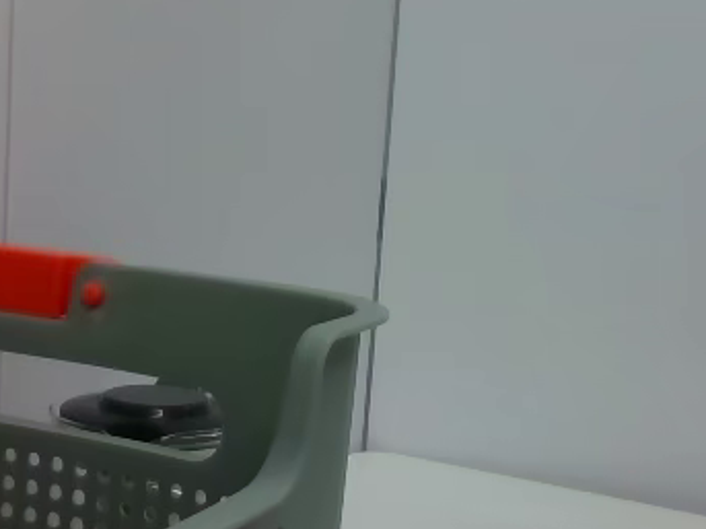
depth of the point at [536, 62]
Measure in centimetres. -> 86.5 centimeters
depth of the point at [241, 501]
Measure in centimetres. -> 29.6 centimeters
depth of the point at [525, 7]
Measure in centimetres. -> 86.5 centimeters
depth of the point at [301, 83]
Measure in centimetres. -> 79.3 centimeters
depth of the point at [89, 36]
Measure in centimetres. -> 61.0 centimeters
depth of the point at [305, 73]
Measure in centimetres. -> 79.4 centimeters
For this image, determine the depth of the point at [503, 178]. Measure in centimetres. -> 88.0 centimeters
